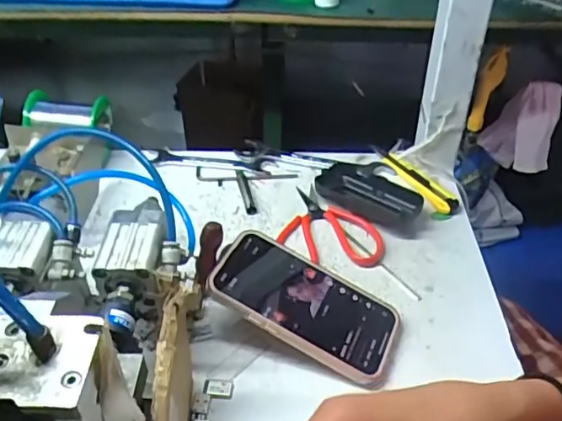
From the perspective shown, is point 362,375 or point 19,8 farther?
point 19,8

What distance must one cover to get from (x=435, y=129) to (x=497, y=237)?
52.6 centimetres

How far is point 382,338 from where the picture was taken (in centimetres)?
44.0

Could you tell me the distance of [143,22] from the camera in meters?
0.660

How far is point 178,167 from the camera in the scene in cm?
62.9

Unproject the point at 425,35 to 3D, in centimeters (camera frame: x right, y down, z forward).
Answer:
(17.1, -20.7, 65.3)

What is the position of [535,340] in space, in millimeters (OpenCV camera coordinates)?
(269, 138, 578)

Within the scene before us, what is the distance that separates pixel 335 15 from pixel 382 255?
29.1 centimetres

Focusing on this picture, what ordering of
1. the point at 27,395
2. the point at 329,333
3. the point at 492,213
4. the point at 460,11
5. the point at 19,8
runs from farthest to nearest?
the point at 492,213, the point at 19,8, the point at 460,11, the point at 329,333, the point at 27,395

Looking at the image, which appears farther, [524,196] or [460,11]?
[524,196]

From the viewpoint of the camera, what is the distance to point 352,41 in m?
0.646

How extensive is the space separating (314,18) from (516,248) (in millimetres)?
644

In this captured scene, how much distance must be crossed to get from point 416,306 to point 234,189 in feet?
0.760

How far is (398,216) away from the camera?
0.551 m

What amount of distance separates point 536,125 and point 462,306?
504mm

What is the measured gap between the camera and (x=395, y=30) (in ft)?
2.074

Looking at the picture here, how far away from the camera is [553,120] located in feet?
2.836

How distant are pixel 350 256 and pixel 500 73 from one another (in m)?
0.490

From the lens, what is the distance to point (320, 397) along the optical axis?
16.50 inches

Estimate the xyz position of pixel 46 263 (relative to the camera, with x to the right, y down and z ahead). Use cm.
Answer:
(-16.0, 3.6, 38.6)

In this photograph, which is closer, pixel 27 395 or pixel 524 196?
pixel 27 395

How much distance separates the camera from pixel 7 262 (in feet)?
1.283

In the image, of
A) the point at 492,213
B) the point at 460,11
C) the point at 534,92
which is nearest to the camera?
the point at 460,11
